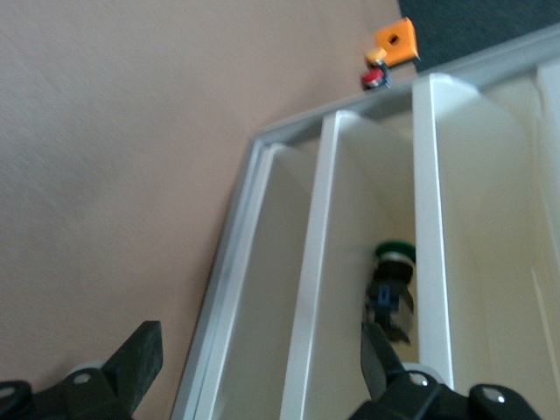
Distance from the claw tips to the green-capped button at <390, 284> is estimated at 14.2 centimetres.
